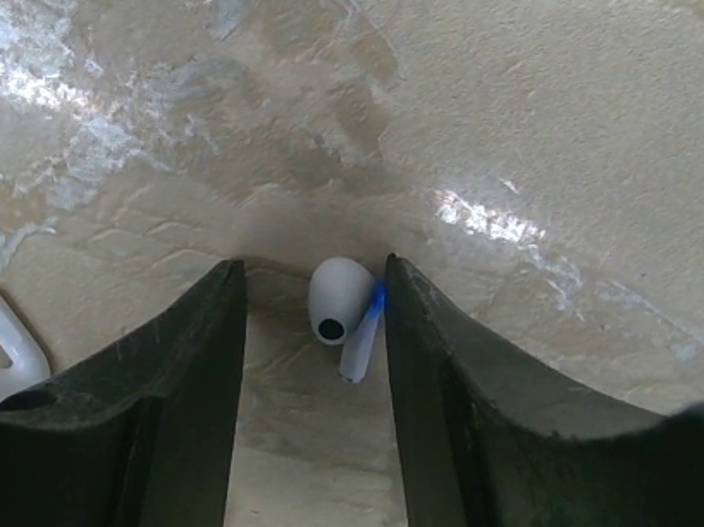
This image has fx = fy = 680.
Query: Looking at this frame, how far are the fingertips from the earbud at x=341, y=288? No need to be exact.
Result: 10 mm.
